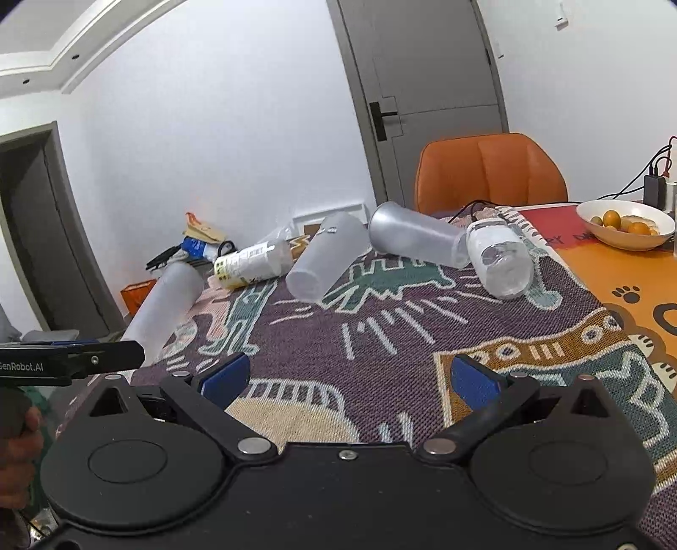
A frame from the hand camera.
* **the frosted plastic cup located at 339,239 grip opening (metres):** 0.07
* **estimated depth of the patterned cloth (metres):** 0.30
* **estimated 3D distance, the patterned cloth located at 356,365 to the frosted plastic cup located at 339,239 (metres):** 0.23
